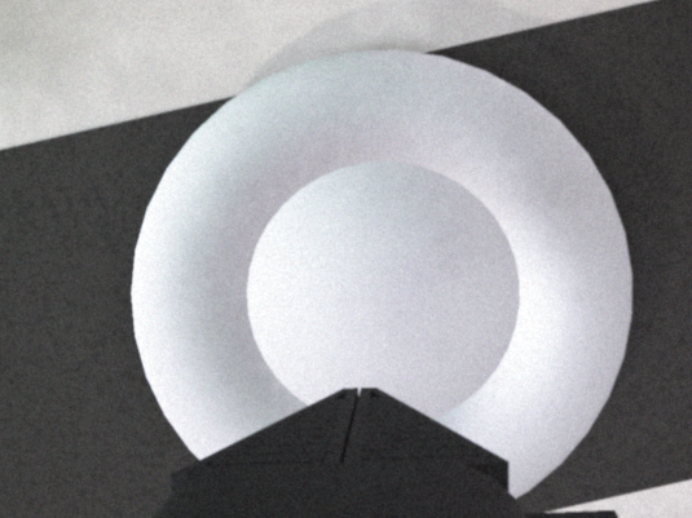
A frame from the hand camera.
Prompt: If I want the jaws centered on the plate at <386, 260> vertically in the wrist view, how far up or down do I go?
Response: 0.017m up in the wrist view.

Prompt: To point the jaws dead-on at the spot at <7, 38>, how much should they move horizontally and vertically in the gripper's frame?
Response: It needs 0.153m left and 0.111m up.

Prompt: Estimate how much forward motion is left before the fingertips draw level with the spot at <66, 106>.
Response: Approx. 0.113m.

Prompt: is the spot at <66, 106> more right than the gripper fingers
(Y/N)
Response: N

Prompt: How far should I advance the hand so its fingertips are level with the spot at <7, 38>?
Response: About 0.112m along the axis.

Prompt: fingers to the spot at <42, 352> how far
Response: Looks like 0.186m.

